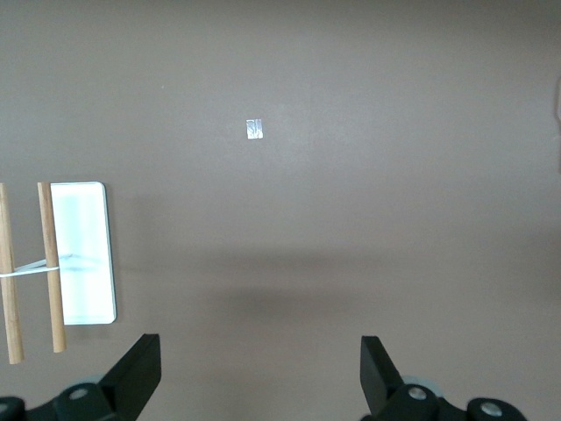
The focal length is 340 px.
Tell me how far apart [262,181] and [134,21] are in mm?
325

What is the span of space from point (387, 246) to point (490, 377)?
29.6 cm

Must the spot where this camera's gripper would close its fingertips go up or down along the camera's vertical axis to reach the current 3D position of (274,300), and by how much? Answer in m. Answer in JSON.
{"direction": "down", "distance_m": 0.083}

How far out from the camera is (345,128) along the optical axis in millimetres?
546

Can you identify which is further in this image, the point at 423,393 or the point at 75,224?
the point at 75,224

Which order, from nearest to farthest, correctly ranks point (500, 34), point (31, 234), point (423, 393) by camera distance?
point (423, 393) < point (500, 34) < point (31, 234)

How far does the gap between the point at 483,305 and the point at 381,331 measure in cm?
17.7

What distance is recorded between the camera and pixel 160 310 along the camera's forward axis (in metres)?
0.58

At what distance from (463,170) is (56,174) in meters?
0.67

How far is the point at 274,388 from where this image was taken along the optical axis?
590 mm

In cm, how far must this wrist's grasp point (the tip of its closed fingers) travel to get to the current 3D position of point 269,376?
47.8

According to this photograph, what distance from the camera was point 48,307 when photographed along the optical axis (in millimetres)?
582

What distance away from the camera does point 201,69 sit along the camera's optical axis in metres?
0.54

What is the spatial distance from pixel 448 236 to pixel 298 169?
0.891 feet

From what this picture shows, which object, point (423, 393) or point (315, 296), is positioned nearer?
point (423, 393)

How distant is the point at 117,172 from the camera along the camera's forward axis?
1.832 ft

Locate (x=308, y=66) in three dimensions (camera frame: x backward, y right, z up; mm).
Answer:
(-537, 41, 235)

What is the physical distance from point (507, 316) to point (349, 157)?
0.38 m

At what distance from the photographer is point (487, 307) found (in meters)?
0.57

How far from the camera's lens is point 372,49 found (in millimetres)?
533

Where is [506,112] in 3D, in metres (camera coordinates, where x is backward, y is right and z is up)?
(-0.539, 0.357, 0.163)

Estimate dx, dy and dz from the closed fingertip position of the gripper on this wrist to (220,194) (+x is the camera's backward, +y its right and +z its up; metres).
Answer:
(-0.395, -0.093, 0.095)

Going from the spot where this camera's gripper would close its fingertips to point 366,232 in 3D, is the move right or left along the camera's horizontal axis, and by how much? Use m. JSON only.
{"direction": "right", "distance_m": 0.148}

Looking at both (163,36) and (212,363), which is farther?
(212,363)

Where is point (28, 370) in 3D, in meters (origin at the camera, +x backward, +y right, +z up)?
(-0.593, -0.448, -0.275)

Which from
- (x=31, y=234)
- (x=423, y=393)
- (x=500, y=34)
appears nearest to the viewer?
(x=423, y=393)

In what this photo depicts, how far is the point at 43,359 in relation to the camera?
0.59m
